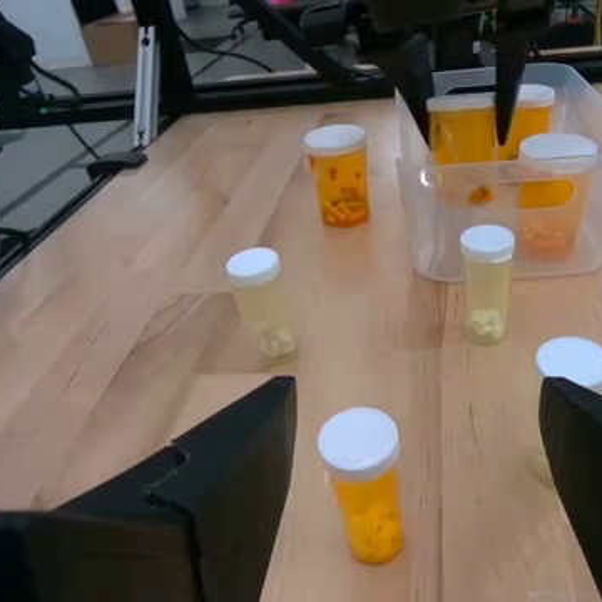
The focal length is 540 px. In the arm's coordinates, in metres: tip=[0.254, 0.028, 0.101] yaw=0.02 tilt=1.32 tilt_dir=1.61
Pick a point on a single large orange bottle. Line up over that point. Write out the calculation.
Single large orange bottle: at (336, 173)
Where the gripper would land: below the picture
Offset right in the picture ≈ -0.044 m
Offset up in the picture ≈ 0.292 m
Picture right, in the arm's axes = (cos(yaw), sin(yaw)) = (cos(0.02), sin(0.02)) = (1.000, 0.020)
Picture up, in the arm's axes = (-sin(yaw), cos(yaw)) = (-0.020, 1.000)
Move = offset right * picture right + offset up * picture up = -0.044 * (1.000, 0.020) + 0.292 * (-0.020, 1.000) = (-0.050, 0.291) m
Goal = tip + move = (0.254, 0.028) + (-0.050, 0.291) = (0.204, 0.319) m
Distance to move = sqrt((-0.050)^2 + 0.291^2) = 0.295 m
Already lined up (within 0.02 m)? 0.295 >= 0.02, so no
